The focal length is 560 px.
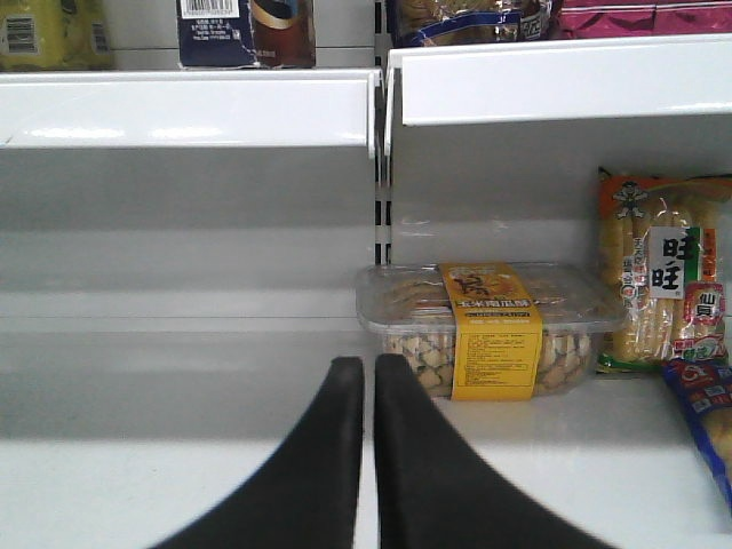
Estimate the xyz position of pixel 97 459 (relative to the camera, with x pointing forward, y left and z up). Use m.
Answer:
(0.460, 0.214, -0.164)

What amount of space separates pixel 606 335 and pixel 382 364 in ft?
1.620

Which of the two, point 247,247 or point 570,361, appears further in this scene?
point 247,247

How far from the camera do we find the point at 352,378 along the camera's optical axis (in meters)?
0.104

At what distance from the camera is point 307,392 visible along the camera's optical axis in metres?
0.539

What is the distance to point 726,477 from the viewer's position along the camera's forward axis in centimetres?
38.9

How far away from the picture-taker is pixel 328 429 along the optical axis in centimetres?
8.6

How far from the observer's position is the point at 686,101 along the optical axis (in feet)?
0.742

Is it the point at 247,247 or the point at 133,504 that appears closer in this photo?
the point at 133,504

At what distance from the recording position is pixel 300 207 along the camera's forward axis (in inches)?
24.05

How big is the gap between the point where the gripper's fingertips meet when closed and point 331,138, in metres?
0.147

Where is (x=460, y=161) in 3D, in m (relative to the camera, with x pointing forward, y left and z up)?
(0.589, -0.099, 0.097)

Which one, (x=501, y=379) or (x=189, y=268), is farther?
(x=189, y=268)

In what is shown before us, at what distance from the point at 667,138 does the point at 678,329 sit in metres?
0.190

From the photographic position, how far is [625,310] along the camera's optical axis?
0.499 m

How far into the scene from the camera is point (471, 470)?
0.250 feet

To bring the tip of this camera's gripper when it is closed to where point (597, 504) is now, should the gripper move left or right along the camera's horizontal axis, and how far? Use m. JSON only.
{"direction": "right", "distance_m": 0.158}

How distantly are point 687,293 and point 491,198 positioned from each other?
0.672ft

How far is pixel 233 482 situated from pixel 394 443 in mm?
386

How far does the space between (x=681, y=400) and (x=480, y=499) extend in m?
0.495

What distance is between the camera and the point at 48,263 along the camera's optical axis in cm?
64.9

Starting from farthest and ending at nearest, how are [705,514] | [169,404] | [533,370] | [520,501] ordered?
[169,404] → [533,370] → [705,514] → [520,501]

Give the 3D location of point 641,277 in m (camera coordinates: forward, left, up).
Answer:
(0.547, -0.264, -0.021)

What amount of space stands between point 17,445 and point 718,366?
2.002 ft

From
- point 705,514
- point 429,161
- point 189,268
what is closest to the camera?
point 705,514

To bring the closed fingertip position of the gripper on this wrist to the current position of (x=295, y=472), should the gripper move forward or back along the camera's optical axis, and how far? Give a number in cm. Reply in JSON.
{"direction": "back", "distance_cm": 4.6}

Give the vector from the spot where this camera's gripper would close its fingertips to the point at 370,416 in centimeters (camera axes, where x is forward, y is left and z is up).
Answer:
(37.1, -0.5, -11.0)
